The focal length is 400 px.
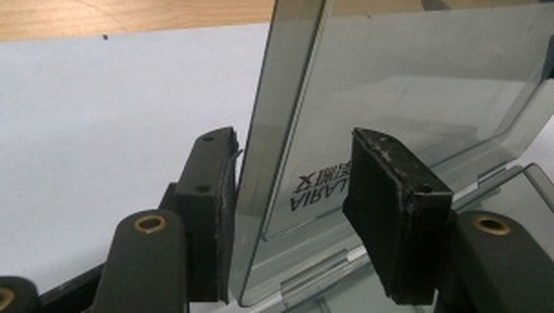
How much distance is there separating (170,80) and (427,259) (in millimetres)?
158

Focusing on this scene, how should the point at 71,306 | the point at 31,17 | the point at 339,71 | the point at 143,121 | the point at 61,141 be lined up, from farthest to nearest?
the point at 31,17 → the point at 143,121 → the point at 61,141 → the point at 339,71 → the point at 71,306

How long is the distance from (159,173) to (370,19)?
112 mm

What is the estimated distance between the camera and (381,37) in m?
0.104

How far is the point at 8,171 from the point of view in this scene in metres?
0.143

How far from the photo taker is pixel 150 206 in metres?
0.162

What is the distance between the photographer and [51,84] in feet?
0.552

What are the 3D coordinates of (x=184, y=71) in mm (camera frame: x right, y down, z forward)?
(-48, -44, 205)

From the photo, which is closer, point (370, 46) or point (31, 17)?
point (370, 46)

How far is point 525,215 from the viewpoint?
0.782 feet

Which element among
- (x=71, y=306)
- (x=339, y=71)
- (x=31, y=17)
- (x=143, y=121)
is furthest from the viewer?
(x=31, y=17)

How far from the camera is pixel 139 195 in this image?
0.162 m

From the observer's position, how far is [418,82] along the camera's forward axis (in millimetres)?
142

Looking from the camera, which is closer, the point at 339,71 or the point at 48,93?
the point at 339,71

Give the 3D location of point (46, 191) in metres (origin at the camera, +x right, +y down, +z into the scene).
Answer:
(-0.089, 0.014, 0.146)

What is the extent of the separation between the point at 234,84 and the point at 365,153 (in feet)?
0.451

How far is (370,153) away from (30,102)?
0.476ft

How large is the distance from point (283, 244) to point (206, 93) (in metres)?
0.101

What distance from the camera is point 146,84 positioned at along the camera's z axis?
191 millimetres

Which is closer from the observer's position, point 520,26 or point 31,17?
point 520,26

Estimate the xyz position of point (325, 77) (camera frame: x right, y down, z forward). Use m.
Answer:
(0.011, -0.019, 0.096)

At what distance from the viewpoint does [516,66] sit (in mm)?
197
